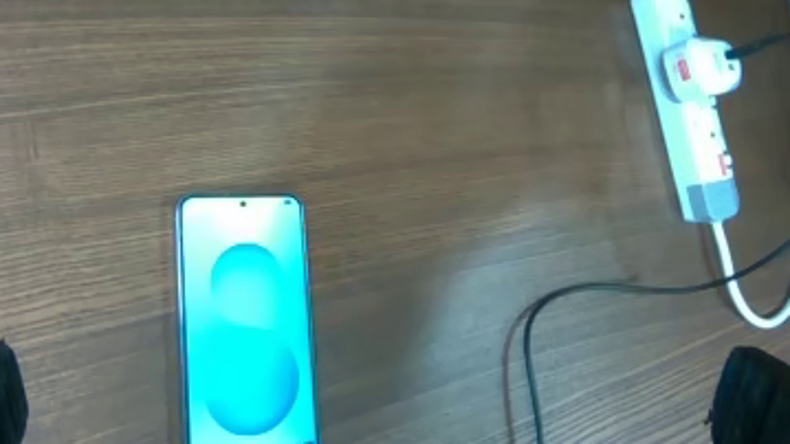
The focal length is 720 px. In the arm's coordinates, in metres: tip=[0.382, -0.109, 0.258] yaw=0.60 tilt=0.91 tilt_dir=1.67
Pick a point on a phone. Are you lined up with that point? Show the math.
Phone: pixel (243, 267)
Spot straight below the gripper: (50, 359)
Gap right in the picture ≈ 0.085 m
Gap up in the picture ≈ 0.047 m
Picture right, in the arm's axes = (cos(yaw), sin(yaw)) = (cos(0.60), sin(0.60)) = (0.825, 0.565)
Picture up, in the arm's axes = (-sin(yaw), cos(yaw)) = (-0.565, 0.825)
Move = gap right × picture right + gap up × picture up = 0.085 × (0.825, 0.565) + 0.047 × (-0.565, 0.825) = (0.044, 0.087) m
Goal = tip + move = (0.382, -0.109) + (0.044, 0.087) = (0.426, -0.022) m
Distance to move = √(0.044² + 0.087²) = 0.097 m
Lined up (within 0.02 m)? 0.097 ≥ 0.02, so no
